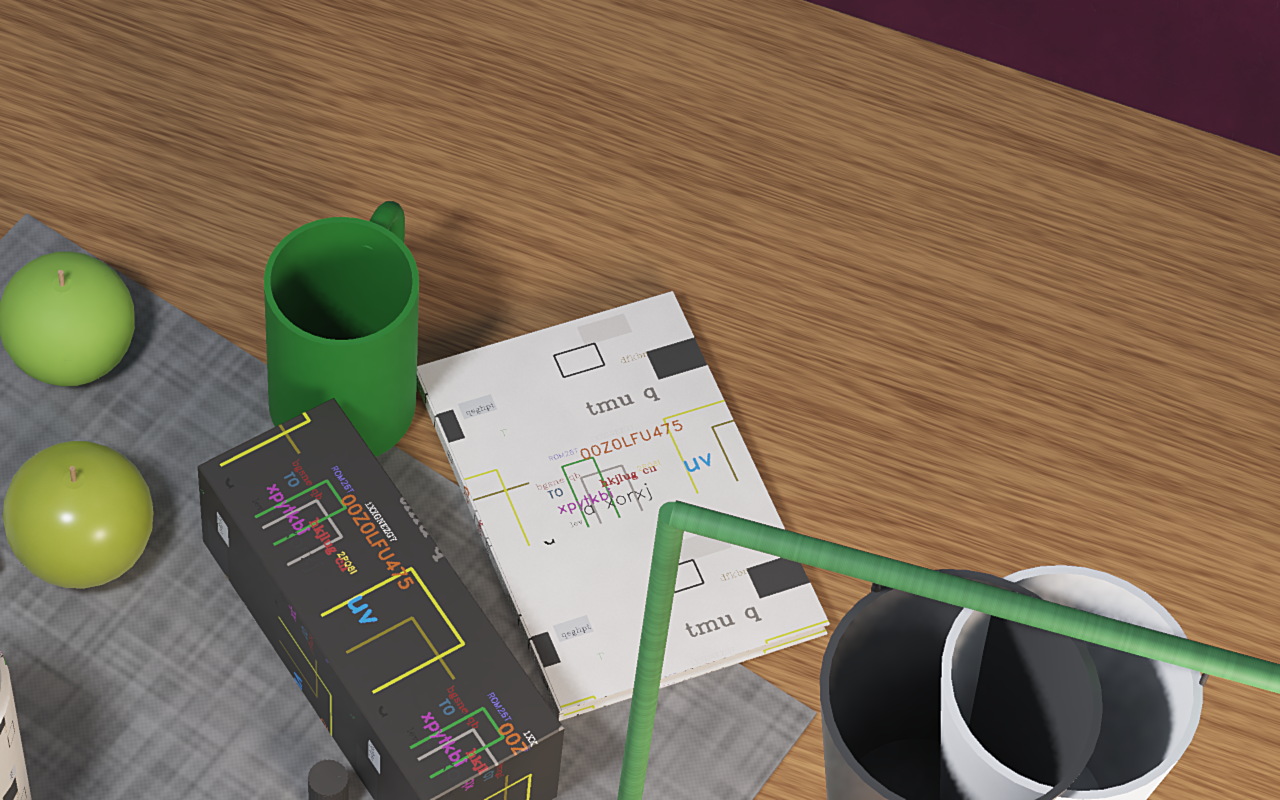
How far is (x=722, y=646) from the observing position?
64.67 inches

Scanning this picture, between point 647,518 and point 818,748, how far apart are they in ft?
0.448

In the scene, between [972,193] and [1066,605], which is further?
[972,193]

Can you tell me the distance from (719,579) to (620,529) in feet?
0.172

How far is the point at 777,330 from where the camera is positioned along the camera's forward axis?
5.747 feet

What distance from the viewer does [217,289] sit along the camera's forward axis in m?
1.742

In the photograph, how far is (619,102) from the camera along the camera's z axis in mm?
1819

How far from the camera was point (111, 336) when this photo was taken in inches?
65.77

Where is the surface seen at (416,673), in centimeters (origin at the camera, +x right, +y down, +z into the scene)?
(-9.7, 11.9, 155.7)

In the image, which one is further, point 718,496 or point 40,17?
point 40,17

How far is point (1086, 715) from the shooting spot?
115.7 centimetres

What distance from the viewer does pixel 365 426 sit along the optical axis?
5.470 feet

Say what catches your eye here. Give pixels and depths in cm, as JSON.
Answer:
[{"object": "box", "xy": [374, 618], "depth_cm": 157.0}, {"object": "cap", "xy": [328, 781], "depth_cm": 157.9}]

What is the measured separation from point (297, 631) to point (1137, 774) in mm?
494

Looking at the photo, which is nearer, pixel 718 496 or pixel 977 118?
pixel 718 496

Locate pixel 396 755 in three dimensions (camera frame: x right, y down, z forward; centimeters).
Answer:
(-10.5, 15.3, 153.6)

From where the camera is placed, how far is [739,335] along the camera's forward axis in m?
1.749

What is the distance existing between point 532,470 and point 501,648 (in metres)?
0.141
